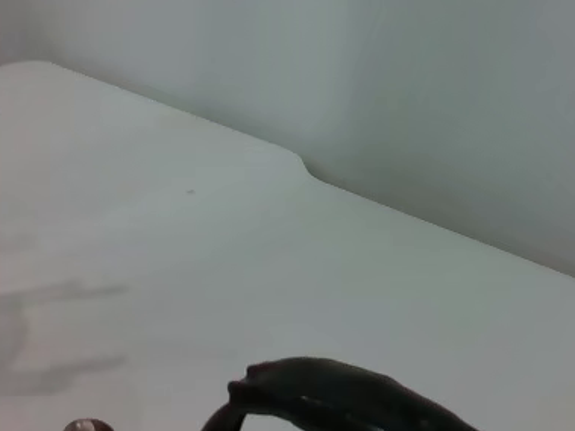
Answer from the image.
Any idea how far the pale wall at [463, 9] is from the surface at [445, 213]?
0.142 m
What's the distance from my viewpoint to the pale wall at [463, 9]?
0.550 m
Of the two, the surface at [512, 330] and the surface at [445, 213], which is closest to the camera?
the surface at [512, 330]
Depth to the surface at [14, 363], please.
0.486 m
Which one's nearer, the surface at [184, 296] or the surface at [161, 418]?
the surface at [161, 418]
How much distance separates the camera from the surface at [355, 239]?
0.575 m
